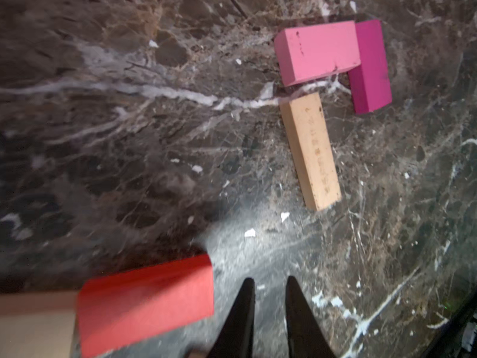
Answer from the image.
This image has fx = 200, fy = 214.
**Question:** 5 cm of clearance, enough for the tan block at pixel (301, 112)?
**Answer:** yep

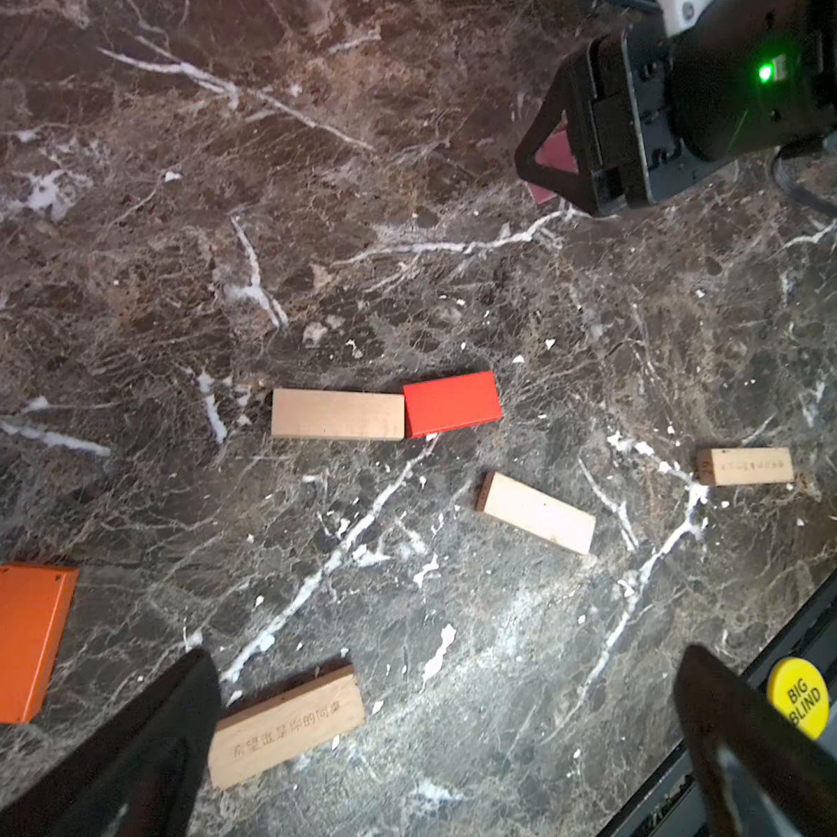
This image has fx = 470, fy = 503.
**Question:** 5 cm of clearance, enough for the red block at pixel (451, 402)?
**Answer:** yep

